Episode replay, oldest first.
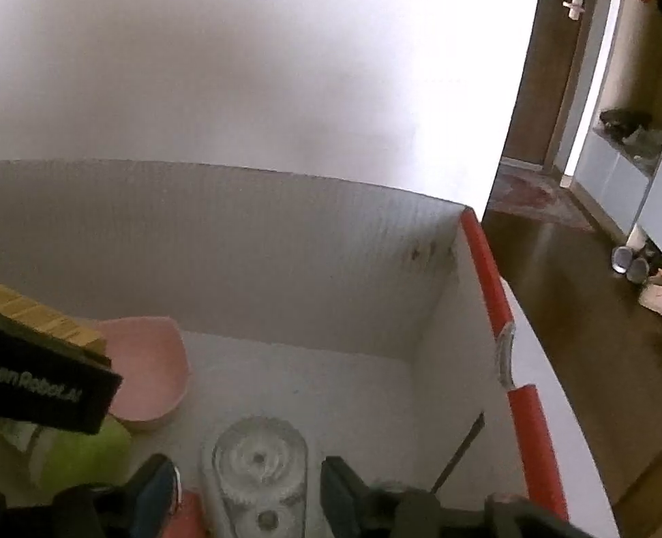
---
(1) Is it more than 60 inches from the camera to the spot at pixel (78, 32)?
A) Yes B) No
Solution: B
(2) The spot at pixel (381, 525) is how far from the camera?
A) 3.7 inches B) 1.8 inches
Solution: A
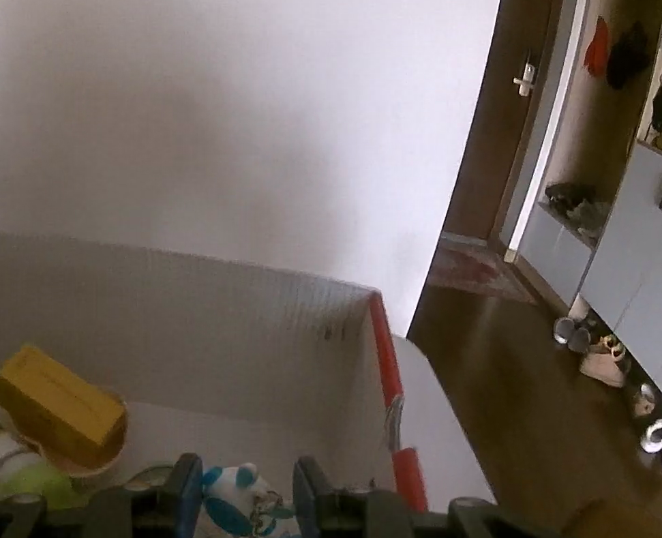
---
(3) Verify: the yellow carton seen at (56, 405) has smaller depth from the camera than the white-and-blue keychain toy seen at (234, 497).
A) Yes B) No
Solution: B
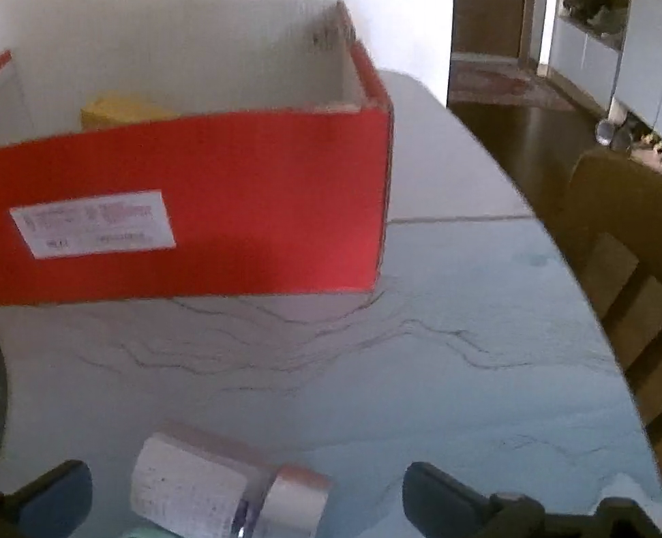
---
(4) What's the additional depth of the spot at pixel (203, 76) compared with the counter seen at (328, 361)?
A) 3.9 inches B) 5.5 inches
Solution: B
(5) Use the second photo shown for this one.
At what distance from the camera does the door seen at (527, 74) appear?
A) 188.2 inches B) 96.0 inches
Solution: B
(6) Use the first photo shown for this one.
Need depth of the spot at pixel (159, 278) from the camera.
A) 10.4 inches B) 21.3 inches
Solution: A
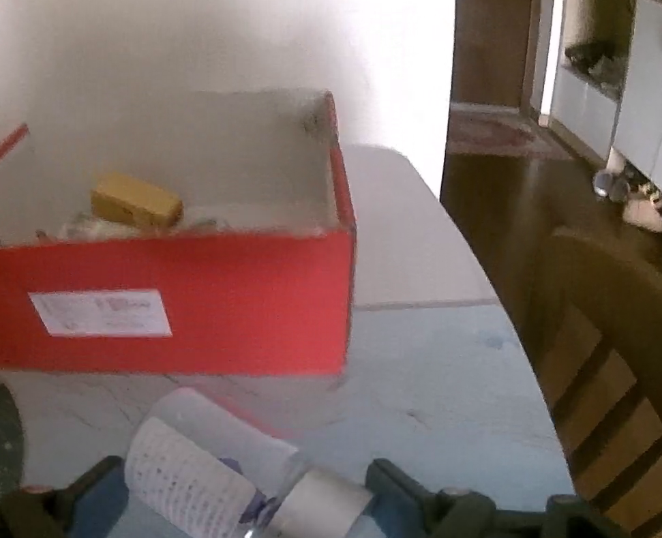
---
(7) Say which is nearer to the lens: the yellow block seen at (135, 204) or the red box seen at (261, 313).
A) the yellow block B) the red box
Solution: B
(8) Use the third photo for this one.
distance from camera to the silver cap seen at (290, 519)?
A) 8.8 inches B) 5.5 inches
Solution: B
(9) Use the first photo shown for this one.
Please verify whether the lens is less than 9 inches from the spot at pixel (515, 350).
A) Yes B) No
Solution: B
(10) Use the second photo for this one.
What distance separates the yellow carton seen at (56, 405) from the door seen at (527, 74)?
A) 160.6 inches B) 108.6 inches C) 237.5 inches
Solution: B
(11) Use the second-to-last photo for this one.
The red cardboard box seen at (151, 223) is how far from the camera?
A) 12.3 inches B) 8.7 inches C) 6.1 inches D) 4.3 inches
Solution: B
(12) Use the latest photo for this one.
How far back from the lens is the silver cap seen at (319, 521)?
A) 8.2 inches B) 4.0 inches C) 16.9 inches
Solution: B
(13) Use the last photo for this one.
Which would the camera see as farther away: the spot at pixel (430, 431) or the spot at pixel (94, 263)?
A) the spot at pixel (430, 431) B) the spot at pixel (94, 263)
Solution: A
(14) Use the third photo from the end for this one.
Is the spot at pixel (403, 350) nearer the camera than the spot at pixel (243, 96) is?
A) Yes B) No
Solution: A
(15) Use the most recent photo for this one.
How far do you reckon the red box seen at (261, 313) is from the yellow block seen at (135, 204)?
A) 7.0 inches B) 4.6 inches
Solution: A
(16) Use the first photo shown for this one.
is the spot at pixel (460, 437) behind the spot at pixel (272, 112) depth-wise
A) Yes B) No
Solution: B
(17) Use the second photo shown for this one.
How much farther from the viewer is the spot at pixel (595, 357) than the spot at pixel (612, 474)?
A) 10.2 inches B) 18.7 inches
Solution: B
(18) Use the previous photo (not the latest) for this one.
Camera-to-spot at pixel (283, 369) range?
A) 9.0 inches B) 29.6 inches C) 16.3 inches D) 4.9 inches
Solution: A
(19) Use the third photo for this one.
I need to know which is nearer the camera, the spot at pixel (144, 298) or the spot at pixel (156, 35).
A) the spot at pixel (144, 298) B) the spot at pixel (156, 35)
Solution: A
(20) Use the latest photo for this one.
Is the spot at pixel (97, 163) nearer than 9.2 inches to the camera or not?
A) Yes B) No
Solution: B
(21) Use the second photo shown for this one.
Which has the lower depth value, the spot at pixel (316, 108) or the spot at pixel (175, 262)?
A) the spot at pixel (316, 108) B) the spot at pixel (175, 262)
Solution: B
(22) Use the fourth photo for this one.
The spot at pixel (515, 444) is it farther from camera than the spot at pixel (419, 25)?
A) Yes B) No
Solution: B
